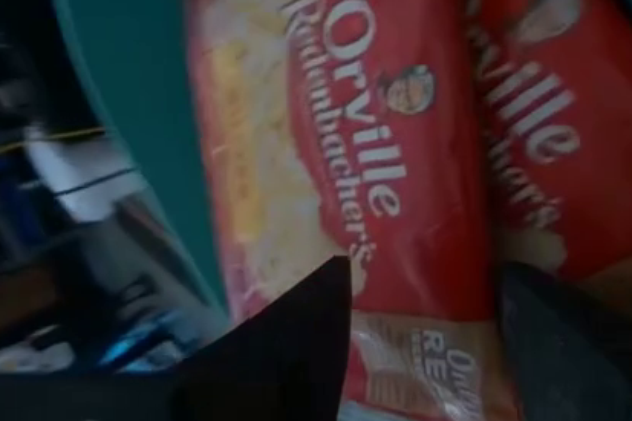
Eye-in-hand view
Quick check: fingertips to the popcorn bag at <342, 149>, along the approach axis, how far? Report lengths in inches. Format: JSON -> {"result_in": 0.5}
Operator question: how far should I jog the arm left/right and up/down to center on the popcorn bag at <342, 149>? Report lengths in inches. Format: JSON Positive means right and up. -> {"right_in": -0.8, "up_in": 1.1}
